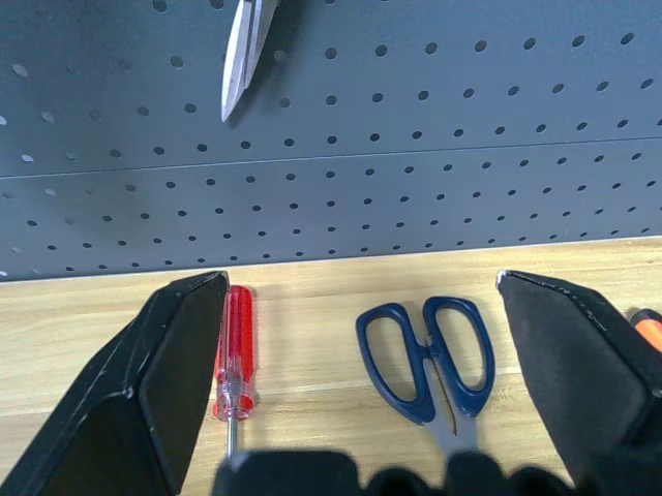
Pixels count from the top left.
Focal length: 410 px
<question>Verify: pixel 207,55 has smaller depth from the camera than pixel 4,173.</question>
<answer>yep</answer>
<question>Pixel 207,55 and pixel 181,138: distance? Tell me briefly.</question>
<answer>The 3D distance between pixel 207,55 and pixel 181,138 comes to 5.3 centimeters.</answer>
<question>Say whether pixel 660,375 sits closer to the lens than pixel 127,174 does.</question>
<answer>yep</answer>
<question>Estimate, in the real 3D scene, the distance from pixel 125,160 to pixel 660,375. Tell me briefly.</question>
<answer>The Euclidean distance from pixel 125,160 to pixel 660,375 measures 25.3 centimeters.</answer>
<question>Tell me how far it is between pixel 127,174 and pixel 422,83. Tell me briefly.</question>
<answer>The straight-line distance between pixel 127,174 and pixel 422,83 is 17.9 centimeters.</answer>
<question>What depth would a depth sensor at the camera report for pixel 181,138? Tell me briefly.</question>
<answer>Measured from the camera, pixel 181,138 is 22.8 centimeters away.</answer>
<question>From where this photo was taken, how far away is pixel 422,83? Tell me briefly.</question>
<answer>From where the picture was taken, pixel 422,83 is about 21.7 centimeters away.</answer>
